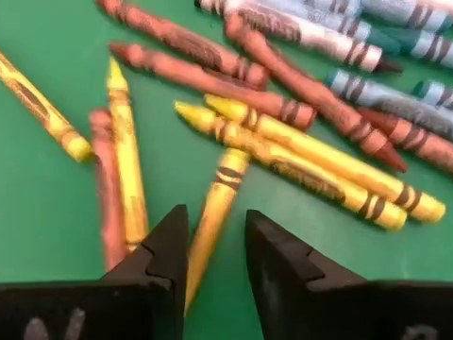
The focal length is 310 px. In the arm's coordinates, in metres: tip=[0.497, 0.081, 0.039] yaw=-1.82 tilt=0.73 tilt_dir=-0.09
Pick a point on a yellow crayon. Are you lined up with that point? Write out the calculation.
Yellow crayon: pixel (212, 222)
Going straight down, the gripper lands at: (218, 223)
Offset right in the image ~ -0.002 m
Offset up in the image ~ 0.000 m
Image right, in the arm's axes = (cos(yaw), sin(yaw)) = (cos(-1.82), sin(-1.82)) = (-0.247, -0.969)
Image up, in the arm's axes = (-sin(yaw), cos(yaw)) = (0.969, -0.247)
Move = offset right * image right + offset up * image up = -0.002 * (-0.247, -0.969) + 0.000 * (0.969, -0.247) = (0.000, 0.002) m
Target = tip + move = (0.497, 0.081) + (0.000, 0.002) = (0.497, 0.083) m
Length of the move = sqrt(0.000**2 + 0.002**2) = 0.002 m
Lined up (within 0.02 m)? 0.002 < 0.02, so yes
